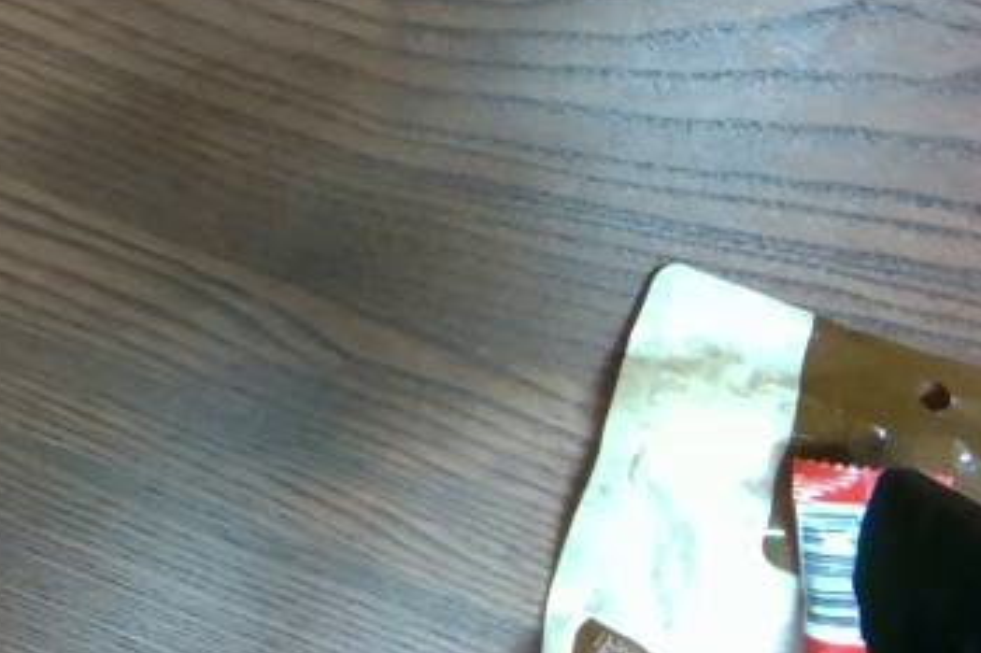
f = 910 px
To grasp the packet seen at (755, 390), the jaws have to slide right.
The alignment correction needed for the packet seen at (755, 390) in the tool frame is 10.5cm to the right and 8.0cm down.
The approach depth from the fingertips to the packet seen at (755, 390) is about 12.4cm.
